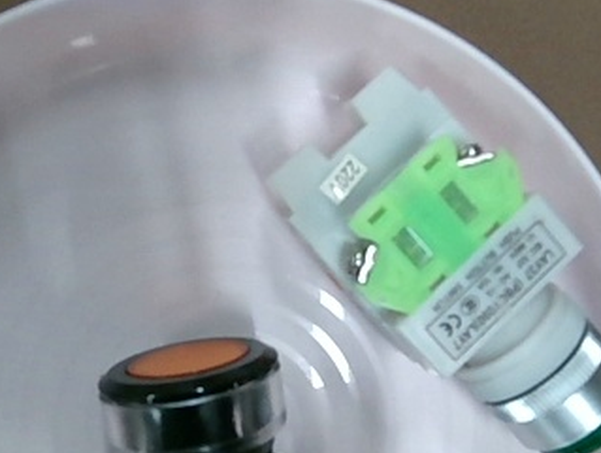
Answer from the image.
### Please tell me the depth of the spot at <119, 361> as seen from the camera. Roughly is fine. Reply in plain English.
Looks like 149 millimetres.

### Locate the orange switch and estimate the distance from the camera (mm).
<194, 416>, 121 millimetres

